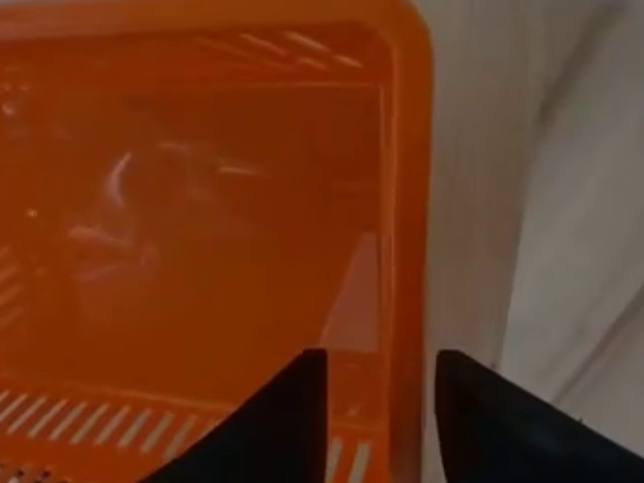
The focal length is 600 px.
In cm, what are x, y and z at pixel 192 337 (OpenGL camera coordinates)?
(-5.8, -4.3, -27.1)

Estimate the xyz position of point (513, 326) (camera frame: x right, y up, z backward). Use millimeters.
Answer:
(95, -42, -294)

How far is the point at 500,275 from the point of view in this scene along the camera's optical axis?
288 mm

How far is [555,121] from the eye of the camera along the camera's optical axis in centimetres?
25.9

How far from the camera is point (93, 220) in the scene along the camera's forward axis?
0.871 ft

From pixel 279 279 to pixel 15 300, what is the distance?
12.7 cm

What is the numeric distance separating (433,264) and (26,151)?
7.49 inches

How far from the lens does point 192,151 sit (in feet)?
0.805

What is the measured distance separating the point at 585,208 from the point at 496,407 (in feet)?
0.702

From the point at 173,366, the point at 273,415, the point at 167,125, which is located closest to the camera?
the point at 273,415

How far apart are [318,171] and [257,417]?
168 mm

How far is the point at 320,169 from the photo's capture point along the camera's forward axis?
23.6cm

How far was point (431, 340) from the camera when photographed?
0.308 meters

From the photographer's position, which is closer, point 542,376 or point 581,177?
point 581,177

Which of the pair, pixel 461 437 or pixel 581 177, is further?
pixel 581 177

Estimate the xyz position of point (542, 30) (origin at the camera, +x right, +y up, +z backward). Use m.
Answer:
(0.091, 0.086, -0.250)

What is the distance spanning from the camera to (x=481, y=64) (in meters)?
0.260

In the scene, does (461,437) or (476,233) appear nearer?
(461,437)

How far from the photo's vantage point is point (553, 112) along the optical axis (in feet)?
0.848

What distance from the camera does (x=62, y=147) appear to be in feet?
0.842

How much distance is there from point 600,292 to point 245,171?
0.172 metres

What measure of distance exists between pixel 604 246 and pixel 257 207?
0.157 meters

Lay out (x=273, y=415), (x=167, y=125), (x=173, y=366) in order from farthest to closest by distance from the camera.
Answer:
1. (x=173, y=366)
2. (x=167, y=125)
3. (x=273, y=415)
